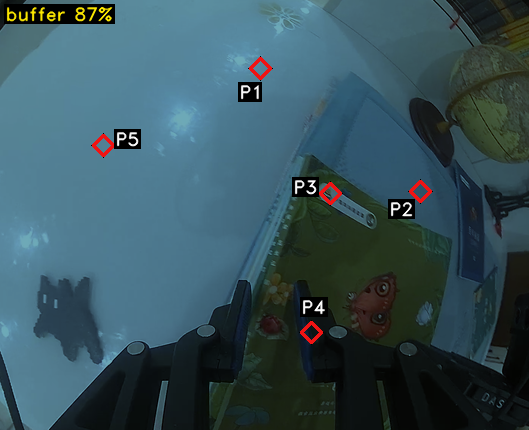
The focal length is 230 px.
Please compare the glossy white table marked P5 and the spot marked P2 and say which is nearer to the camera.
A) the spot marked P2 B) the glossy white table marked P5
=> B
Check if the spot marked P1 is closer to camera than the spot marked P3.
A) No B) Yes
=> A
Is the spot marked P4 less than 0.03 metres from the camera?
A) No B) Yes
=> A
